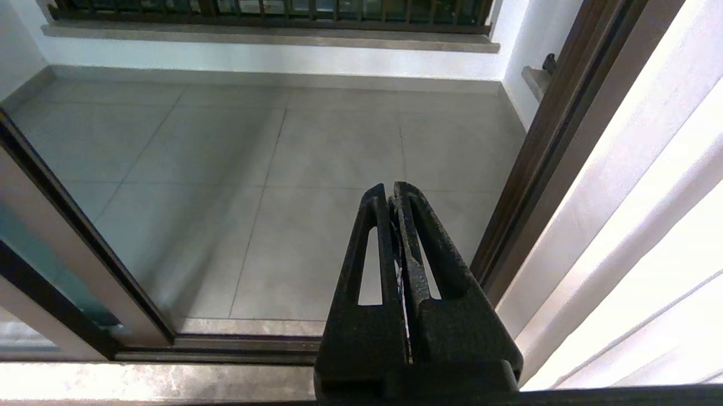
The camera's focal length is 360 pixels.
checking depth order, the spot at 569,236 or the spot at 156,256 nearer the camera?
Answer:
The spot at 569,236
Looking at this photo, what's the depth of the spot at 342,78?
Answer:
6.6 feet
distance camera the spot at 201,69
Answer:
6.8 feet
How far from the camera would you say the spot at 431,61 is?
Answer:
6.3 feet
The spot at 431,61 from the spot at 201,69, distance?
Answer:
4.2 feet
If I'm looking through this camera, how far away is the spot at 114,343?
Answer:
3.5 feet
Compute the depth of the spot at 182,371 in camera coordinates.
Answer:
3.4 feet
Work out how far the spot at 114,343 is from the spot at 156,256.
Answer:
1.1 feet
